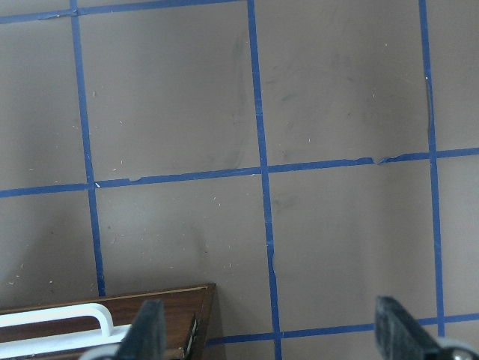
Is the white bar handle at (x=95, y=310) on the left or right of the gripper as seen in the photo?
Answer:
Left.
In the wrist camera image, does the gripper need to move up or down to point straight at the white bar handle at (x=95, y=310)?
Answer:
Down.
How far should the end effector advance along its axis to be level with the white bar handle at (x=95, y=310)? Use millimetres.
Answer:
196 mm.
